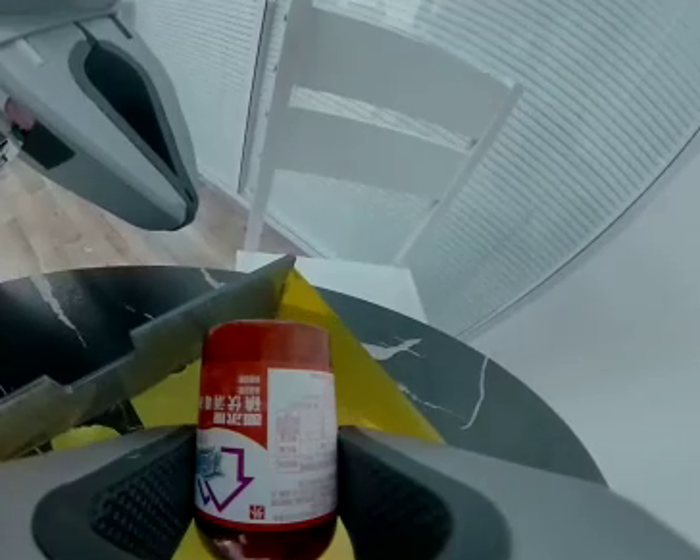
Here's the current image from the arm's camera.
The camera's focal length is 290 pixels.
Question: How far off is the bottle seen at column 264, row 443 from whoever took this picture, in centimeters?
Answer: It's roughly 6.8 centimeters from the lens.

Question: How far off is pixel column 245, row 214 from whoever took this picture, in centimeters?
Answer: It's roughly 120.7 centimeters from the lens.

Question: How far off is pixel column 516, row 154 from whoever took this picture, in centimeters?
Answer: It's roughly 66.0 centimeters from the lens.

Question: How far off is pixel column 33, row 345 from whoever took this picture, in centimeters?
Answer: It's roughly 9.9 centimeters from the lens.

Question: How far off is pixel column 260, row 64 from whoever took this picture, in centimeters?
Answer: It's roughly 78.9 centimeters from the lens.

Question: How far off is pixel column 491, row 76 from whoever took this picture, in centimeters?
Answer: It's roughly 37.6 centimeters from the lens.

